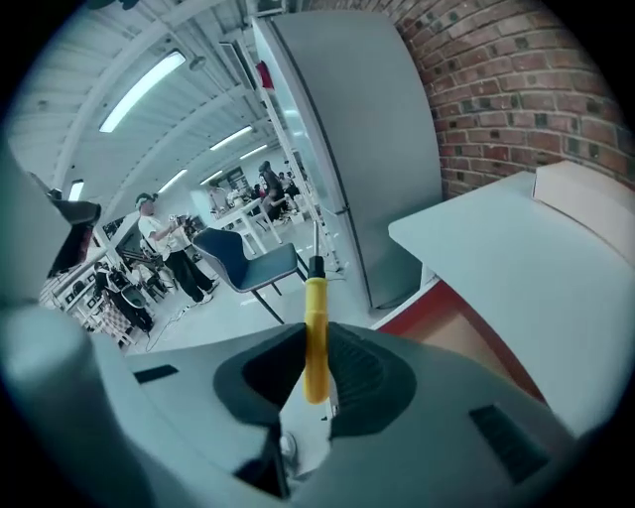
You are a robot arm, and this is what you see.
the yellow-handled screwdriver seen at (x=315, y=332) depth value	11 centimeters
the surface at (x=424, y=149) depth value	46 centimeters
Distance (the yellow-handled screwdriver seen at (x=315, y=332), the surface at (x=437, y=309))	33 centimeters
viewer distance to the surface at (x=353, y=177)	49 centimeters
